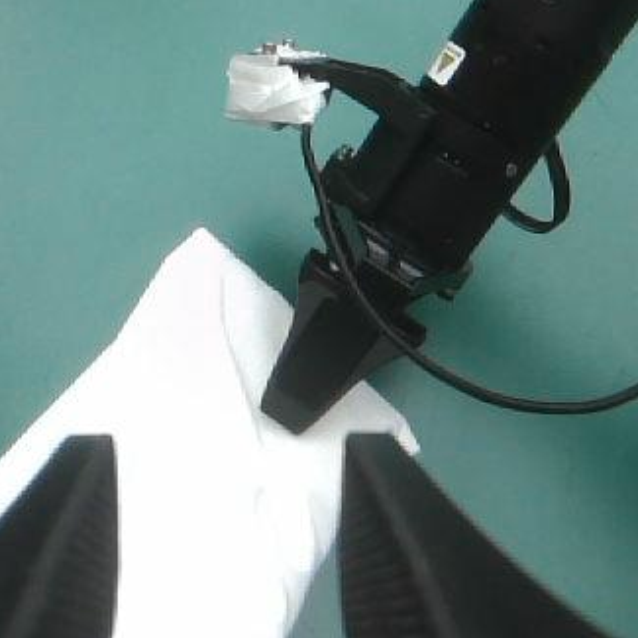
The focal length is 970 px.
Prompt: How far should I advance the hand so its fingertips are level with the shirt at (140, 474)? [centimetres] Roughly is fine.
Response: 27 centimetres

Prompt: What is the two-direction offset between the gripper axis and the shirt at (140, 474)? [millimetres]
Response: left 38 millimetres / down 178 millimetres

